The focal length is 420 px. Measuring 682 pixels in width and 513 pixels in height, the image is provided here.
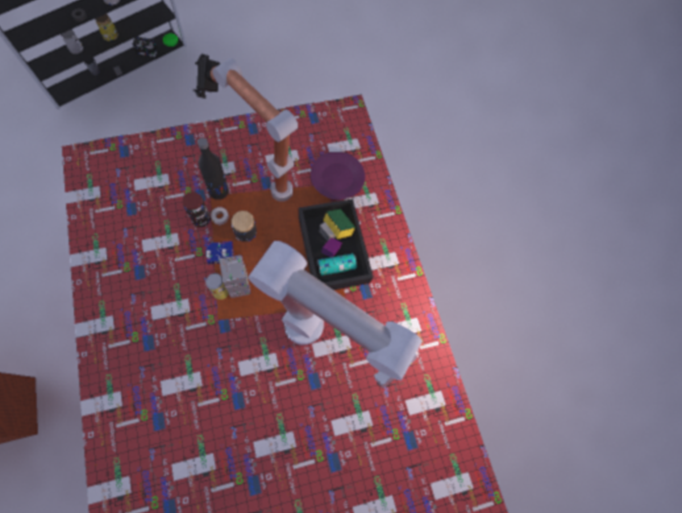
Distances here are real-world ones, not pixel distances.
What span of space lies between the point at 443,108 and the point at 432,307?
1713 millimetres

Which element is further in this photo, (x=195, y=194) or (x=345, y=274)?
(x=345, y=274)

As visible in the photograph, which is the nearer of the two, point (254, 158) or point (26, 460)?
point (254, 158)

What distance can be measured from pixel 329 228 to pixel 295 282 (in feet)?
1.756

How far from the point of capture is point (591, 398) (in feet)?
7.184

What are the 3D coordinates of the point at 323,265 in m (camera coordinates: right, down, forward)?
(-0.061, 0.031, 1.431)

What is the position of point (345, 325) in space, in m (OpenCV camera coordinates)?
(0.010, 0.162, 0.992)

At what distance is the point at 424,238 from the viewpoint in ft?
7.893

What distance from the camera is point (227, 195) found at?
154.4cm

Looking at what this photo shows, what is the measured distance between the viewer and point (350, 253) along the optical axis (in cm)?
151.4

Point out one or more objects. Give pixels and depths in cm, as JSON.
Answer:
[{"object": "bottle", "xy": [212, 172], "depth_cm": 136.3}, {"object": "box", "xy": [219, 251], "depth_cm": 143.6}, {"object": "jar", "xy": [196, 210], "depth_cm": 137.3}]

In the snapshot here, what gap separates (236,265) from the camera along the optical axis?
1.260 meters

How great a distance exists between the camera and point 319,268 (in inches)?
56.31

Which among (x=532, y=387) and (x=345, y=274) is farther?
(x=532, y=387)

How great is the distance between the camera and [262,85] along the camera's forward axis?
266.0cm

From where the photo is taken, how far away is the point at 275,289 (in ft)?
3.115

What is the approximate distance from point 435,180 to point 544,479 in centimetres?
164.9

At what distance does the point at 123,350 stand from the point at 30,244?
1306 millimetres
